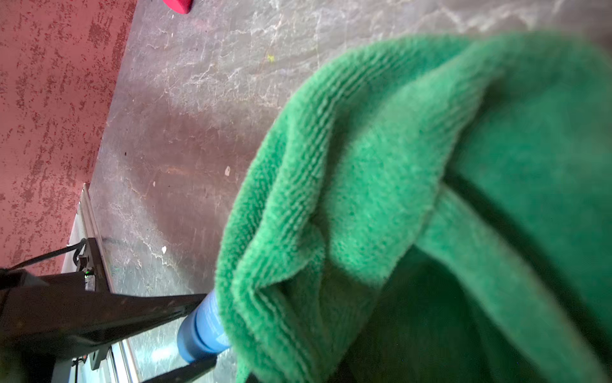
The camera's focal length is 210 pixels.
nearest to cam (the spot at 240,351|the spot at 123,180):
The spot at 240,351
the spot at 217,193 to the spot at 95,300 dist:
89 mm
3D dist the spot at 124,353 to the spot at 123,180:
217 mm
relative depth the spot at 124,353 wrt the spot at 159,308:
131 mm
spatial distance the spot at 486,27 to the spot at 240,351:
131 mm
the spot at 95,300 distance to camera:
101 mm
